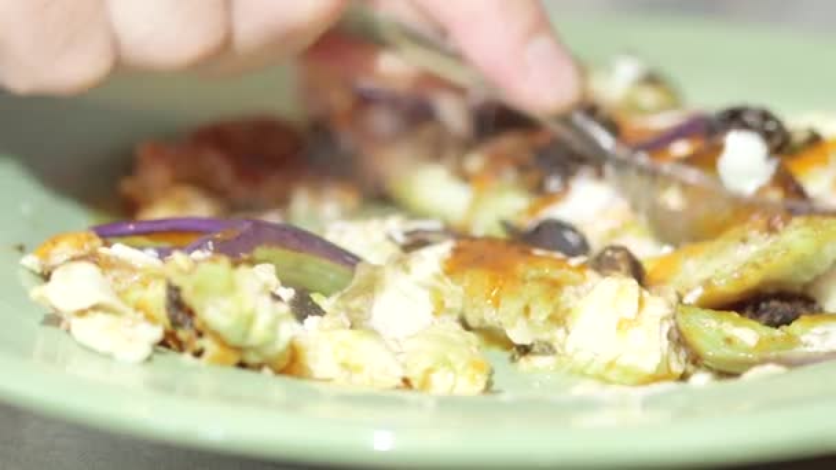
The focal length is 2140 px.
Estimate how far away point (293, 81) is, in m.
0.637
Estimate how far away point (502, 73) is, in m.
0.515
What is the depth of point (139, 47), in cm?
47.5
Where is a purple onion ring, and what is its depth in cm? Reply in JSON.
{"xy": [231, 237], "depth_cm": 44.3}
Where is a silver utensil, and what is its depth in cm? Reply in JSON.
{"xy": [627, 166], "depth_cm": 51.8}
